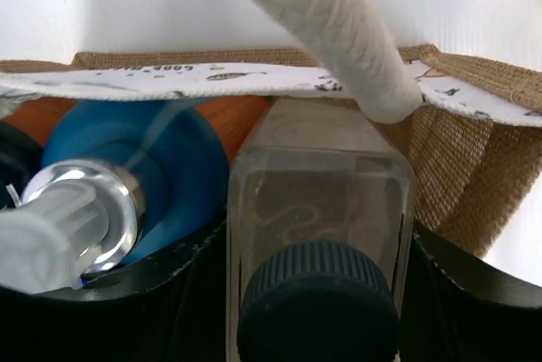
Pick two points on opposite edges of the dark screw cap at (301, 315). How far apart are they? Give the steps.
Real span ≈ 3.3 cm
Endpoints: (242, 315), (397, 315)
Span in pixels = 397 - 242 = 155 px
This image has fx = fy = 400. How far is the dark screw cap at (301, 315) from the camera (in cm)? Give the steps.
Depth = focal length × real span / span in pixels = 400 × 3.3 / 155 = 8.5 cm
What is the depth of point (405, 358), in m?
0.109
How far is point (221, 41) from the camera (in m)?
0.240
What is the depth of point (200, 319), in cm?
9.1
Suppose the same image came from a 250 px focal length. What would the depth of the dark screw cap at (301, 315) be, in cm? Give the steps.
Depth = focal length × real span / span in pixels = 250 × 3.3 / 155 = 5.3 cm
